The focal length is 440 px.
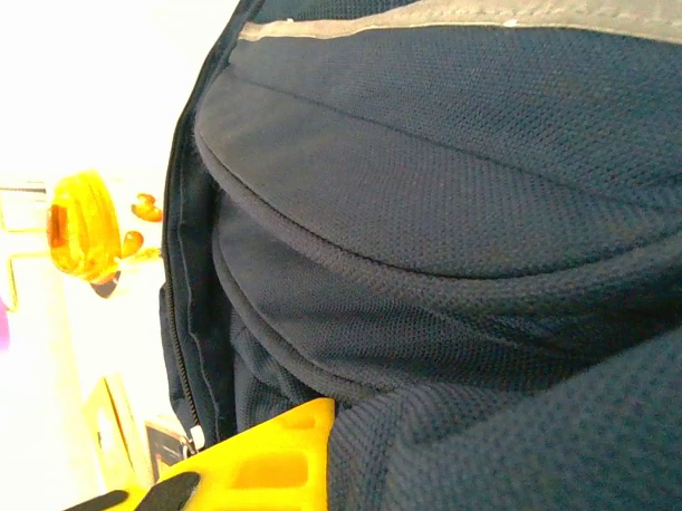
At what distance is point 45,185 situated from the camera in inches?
30.42

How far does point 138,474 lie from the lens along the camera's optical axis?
558 mm

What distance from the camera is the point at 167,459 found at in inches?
19.63

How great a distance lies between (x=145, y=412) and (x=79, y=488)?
322mm

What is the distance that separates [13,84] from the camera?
0.527m

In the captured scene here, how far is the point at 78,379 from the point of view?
2.359 feet

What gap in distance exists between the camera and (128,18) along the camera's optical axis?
46.7cm

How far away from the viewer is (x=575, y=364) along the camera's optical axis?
6.6 centimetres

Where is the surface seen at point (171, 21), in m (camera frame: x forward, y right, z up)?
(0.443, -0.171, 0.236)

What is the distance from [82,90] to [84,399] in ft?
1.558

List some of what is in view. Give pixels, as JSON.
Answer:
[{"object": "bag", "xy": [436, 233]}]

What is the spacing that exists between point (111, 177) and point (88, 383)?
45.9cm

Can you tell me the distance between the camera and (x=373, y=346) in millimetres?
81

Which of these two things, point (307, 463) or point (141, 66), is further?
point (141, 66)

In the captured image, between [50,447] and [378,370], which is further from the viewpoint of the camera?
[50,447]

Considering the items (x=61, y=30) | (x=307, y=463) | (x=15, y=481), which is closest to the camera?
(x=307, y=463)

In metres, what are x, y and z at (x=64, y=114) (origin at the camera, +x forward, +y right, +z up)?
(0.610, -0.384, 0.196)

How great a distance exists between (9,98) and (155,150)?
9.16 inches
